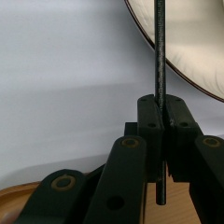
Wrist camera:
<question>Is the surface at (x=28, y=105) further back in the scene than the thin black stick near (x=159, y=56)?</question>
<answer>Yes.</answer>
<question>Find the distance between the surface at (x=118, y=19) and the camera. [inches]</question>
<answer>5.1 in.</answer>
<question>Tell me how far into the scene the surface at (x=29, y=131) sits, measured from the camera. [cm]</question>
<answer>11.8 cm.</answer>
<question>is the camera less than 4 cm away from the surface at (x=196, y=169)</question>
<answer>No.</answer>
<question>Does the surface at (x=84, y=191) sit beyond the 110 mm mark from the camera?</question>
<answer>No.</answer>
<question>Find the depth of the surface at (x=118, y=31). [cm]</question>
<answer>12.8 cm.</answer>
